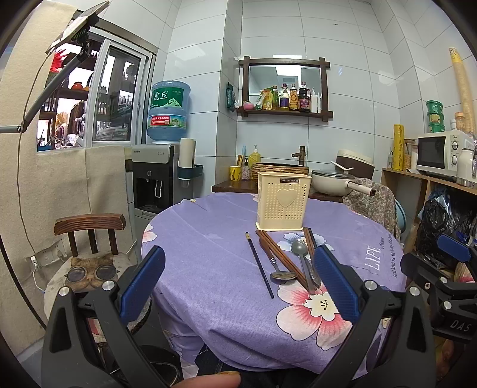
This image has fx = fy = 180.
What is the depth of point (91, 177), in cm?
74.6
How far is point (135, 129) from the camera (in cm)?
104.5
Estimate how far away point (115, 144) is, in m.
0.92
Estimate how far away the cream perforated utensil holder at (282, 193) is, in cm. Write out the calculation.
Actual size ≈ 13.4 cm
Edge pixels: (257, 201), (306, 202)
Size in pixels = √((306 - 257)² + (202 - 201)²) = 49 px
Depth = focal length · actual size / size in pixels = 180 · 13.4 / 49 = 49.2 cm
